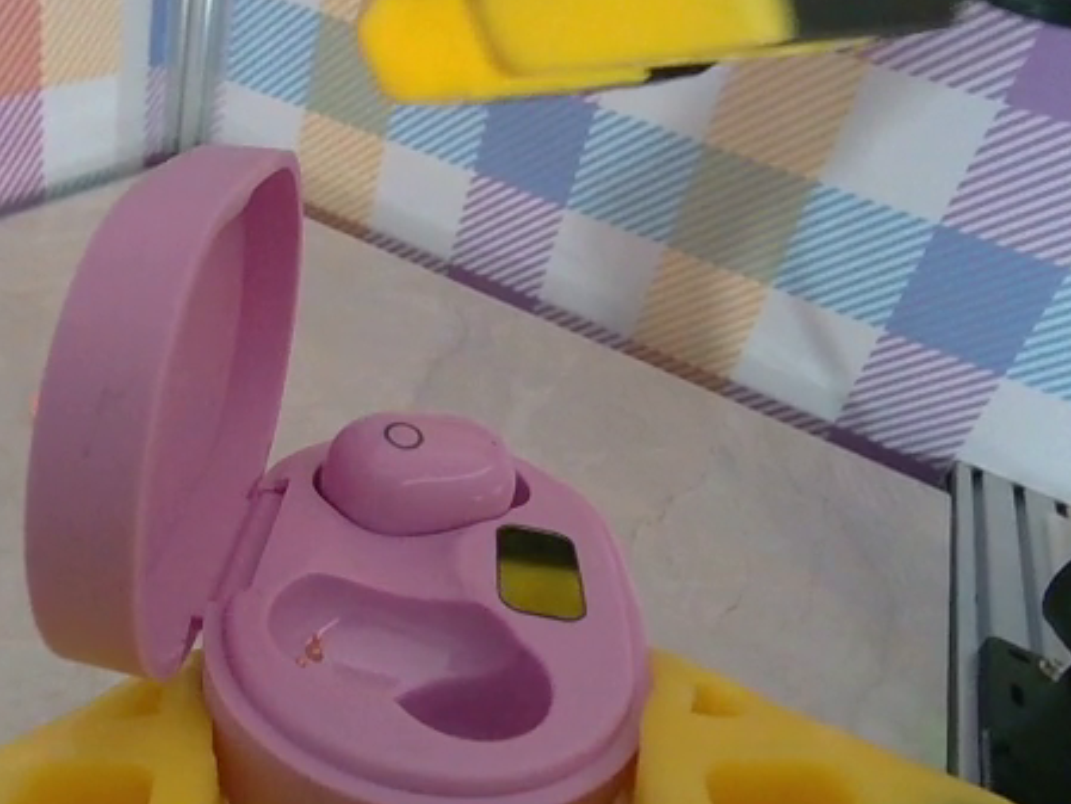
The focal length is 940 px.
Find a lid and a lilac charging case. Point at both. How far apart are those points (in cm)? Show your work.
Lid: at (172, 339), depth ≈ 5.9 cm
Lilac charging case: at (416, 611), depth ≈ 8.5 cm
Gap in the image plane ≈ 2.8 cm
Depth gap = 8.5 - 5.9 = 2.6 cm
Total distance = sqrt(gap in the image plane^2 + depth gap^2) = sqrt(2.8^2 + 2.6^2) = 3.8 cm
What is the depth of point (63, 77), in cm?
76.5
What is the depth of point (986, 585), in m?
0.581
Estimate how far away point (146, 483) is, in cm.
6.0
